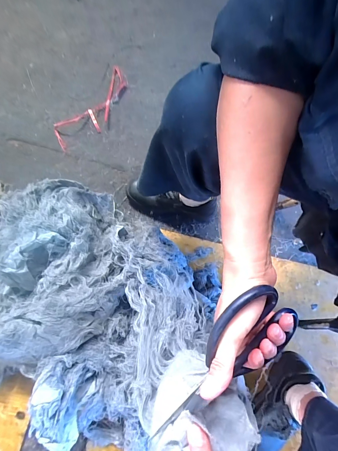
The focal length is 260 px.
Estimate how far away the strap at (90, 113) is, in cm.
84.6
